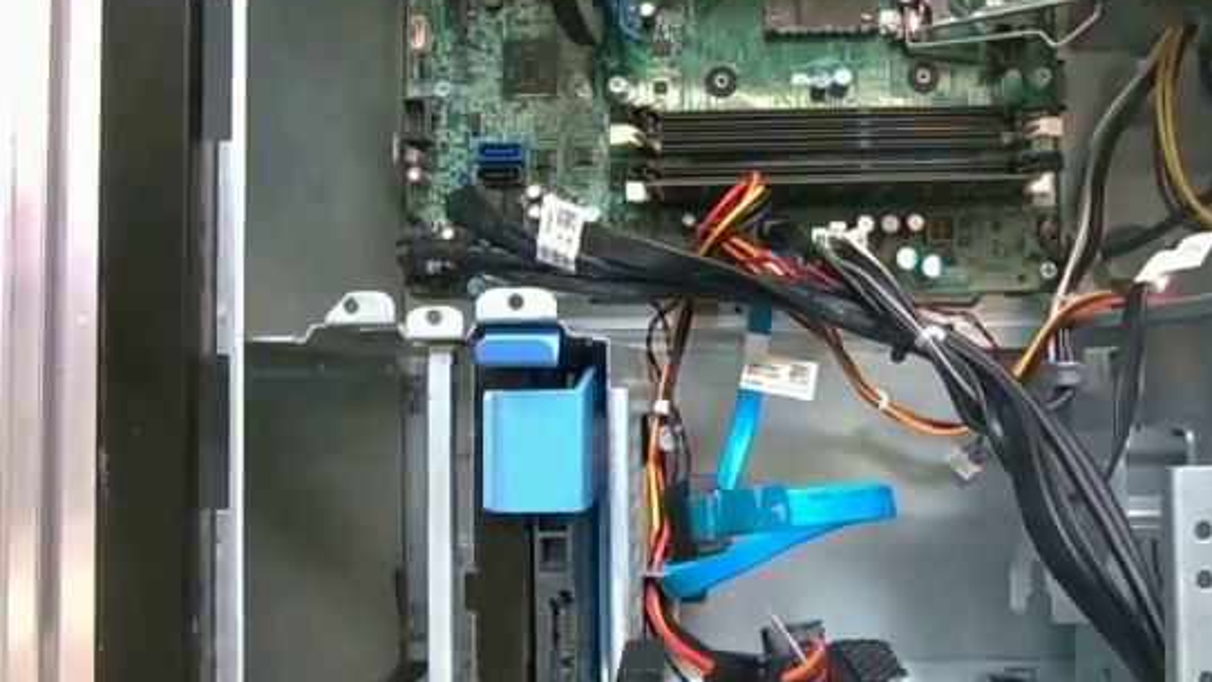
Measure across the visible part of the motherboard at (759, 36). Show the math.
Actual span ≈ 24.3 cm
Opposite edges: (407, 24), (1056, 47)
Span in pixels = √((1056 − 407)² + (47 − 24)²) = 649 px
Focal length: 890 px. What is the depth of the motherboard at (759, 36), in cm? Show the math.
Depth = focal length × actual span ÷ span in pixels = 890 × 24.3 ÷ 649 = 33.3 cm
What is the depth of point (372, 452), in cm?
31.2
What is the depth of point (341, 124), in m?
0.28
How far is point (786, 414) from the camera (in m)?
0.34
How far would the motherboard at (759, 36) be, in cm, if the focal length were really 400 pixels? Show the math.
Depth = focal length × actual span ÷ span in pixels = 400 × 24.3 ÷ 649 = 15.0 cm
